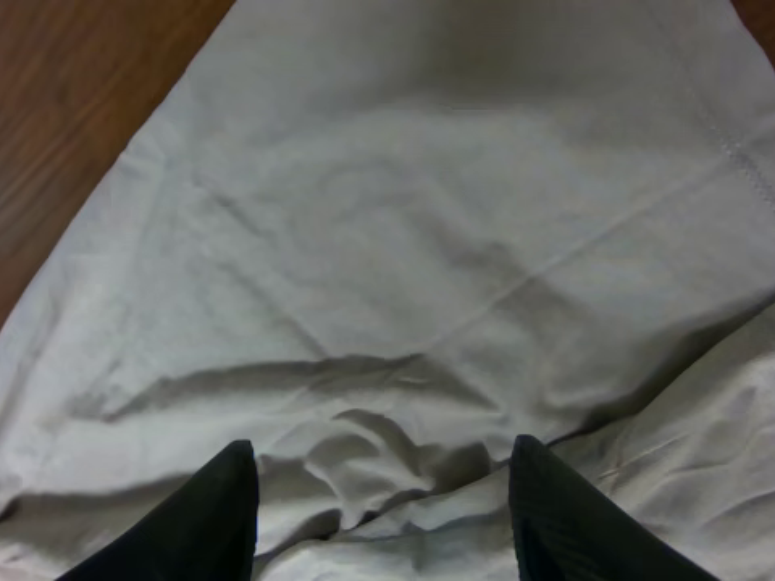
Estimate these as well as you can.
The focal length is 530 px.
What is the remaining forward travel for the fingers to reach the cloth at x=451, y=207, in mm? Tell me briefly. 105 mm.
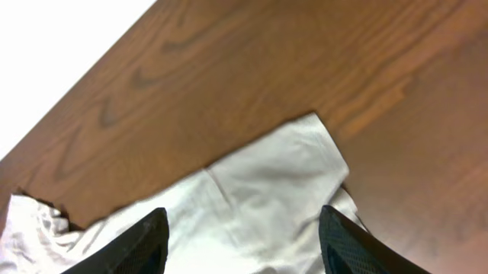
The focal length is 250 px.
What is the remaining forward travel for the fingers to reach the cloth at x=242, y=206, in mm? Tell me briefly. 213 mm.
